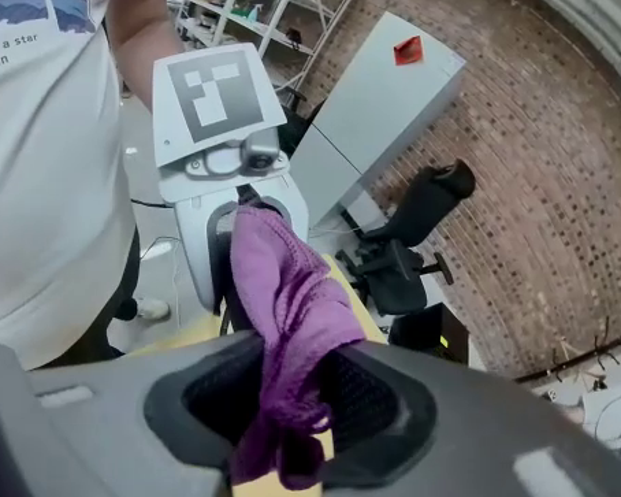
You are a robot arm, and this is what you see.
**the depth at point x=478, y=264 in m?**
From where the picture was taken, point x=478, y=264 is about 1.45 meters away.

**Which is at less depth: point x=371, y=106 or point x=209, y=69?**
In the comparison between point x=371, y=106 and point x=209, y=69, the closer to the camera is point x=209, y=69.

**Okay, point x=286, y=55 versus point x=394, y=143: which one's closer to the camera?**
Of the two, point x=286, y=55 and point x=394, y=143, the one nearest the camera is point x=394, y=143.

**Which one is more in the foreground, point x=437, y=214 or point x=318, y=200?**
Of point x=437, y=214 and point x=318, y=200, the camera is closer to point x=437, y=214.

